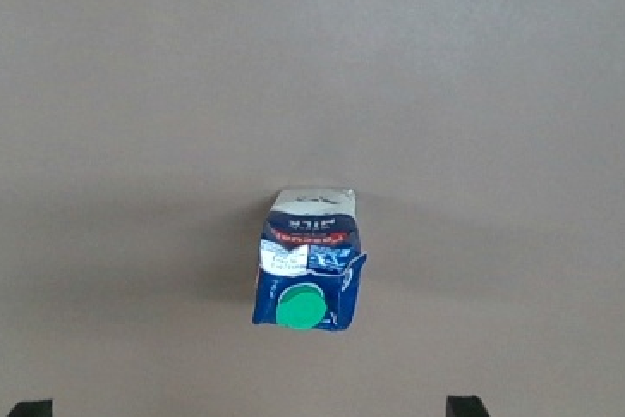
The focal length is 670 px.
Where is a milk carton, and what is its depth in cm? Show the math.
Location: (311, 254)
Endpoints: (260, 253), (363, 262)
Apparent span = √((363 − 260)² + (262 − 253)²) = 103 px
Physical span ≈ 7.2 cm
Depth = focal length × physical span ÷ apparent span = 670 × 7.2 ÷ 103 = 46.8 cm
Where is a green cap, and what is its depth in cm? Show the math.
Location: (299, 311)
Endpoints: (277, 306), (325, 306)
Apparent span = 325 − 277 = 48 px
Physical span ≈ 3.3 cm
Depth = focal length × physical span ÷ apparent span = 670 × 3.3 ÷ 48 = 46.1 cm
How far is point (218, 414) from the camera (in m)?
0.679
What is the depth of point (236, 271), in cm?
65.9
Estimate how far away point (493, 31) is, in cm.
61.7
